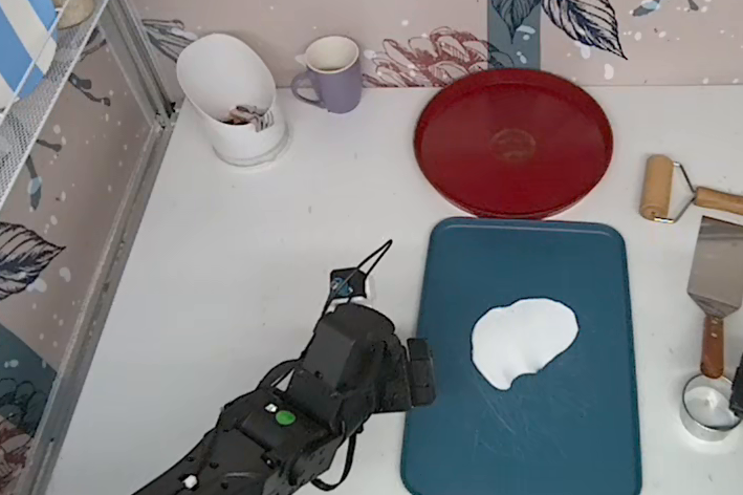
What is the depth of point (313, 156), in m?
1.17
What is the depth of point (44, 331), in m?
0.98
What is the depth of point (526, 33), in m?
1.21
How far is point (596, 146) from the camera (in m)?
1.18
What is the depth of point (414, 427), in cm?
88.9
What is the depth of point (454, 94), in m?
1.25
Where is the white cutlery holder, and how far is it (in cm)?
(230, 79), 109.9 cm
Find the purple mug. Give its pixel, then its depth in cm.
(331, 78), 116.4 cm
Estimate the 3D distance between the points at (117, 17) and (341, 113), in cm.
35.2
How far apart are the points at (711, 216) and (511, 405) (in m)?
0.40
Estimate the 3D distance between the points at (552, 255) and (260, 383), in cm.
49.1
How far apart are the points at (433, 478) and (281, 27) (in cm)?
70.9
